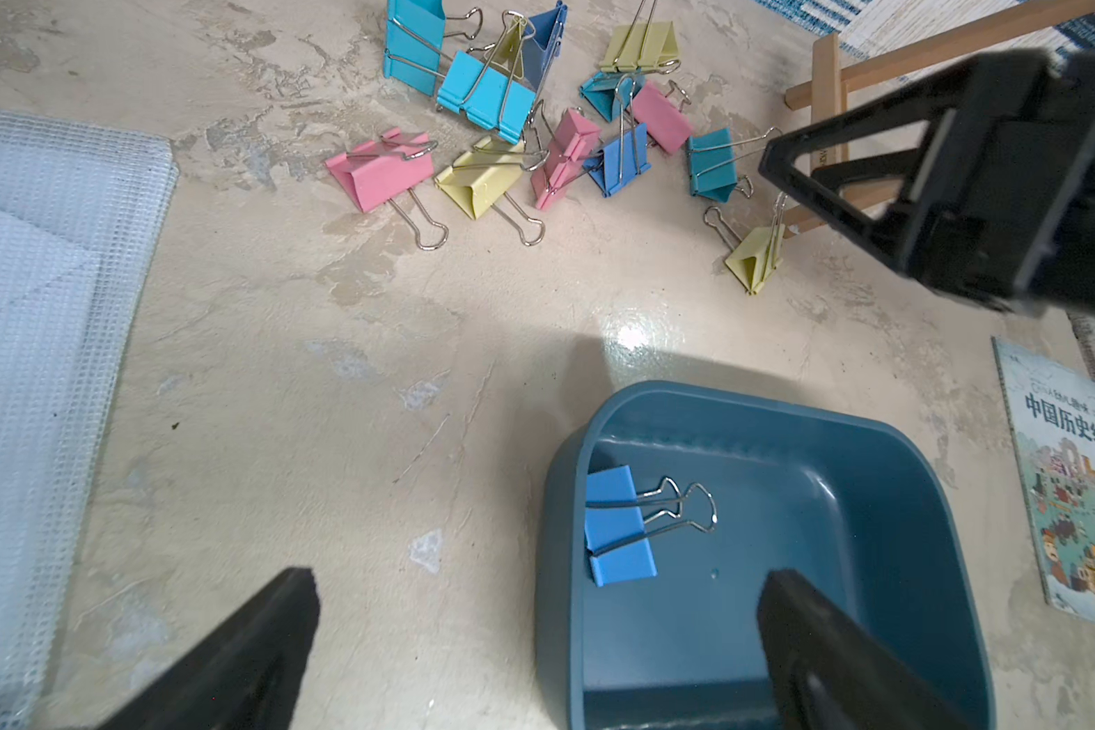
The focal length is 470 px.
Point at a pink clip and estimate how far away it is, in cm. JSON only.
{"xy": [656, 113], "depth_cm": 35.2}
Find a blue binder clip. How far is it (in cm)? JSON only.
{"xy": [415, 14], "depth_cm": 25.7}
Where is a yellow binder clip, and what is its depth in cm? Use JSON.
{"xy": [642, 49], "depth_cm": 33.8}
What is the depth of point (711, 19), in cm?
45.8
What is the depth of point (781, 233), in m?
0.385
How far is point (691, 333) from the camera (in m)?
0.319
